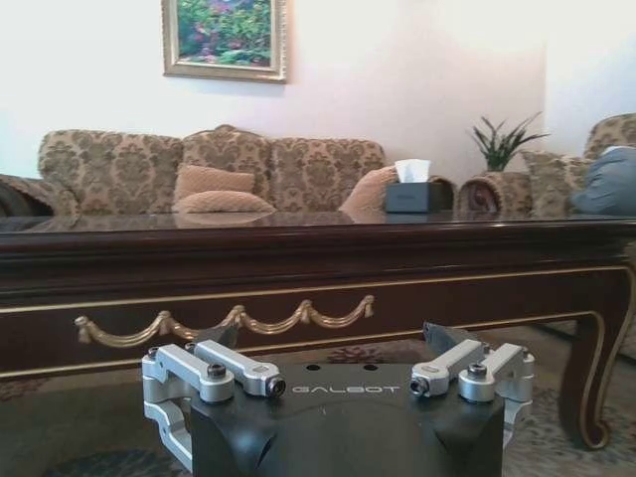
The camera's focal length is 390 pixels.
the point at [477, 48] distance to camera: 3.0 meters
estimated 3D distance, the point at [378, 121] to the point at [347, 58]: 0.5 meters
farther-by the point at [378, 121] vs the point at [152, 49]: 0.4 meters
the point at [347, 58] range from camera: 2.8 meters
the point at [305, 146] depth: 2.5 meters
the point at [218, 124] camera range: 2.6 meters
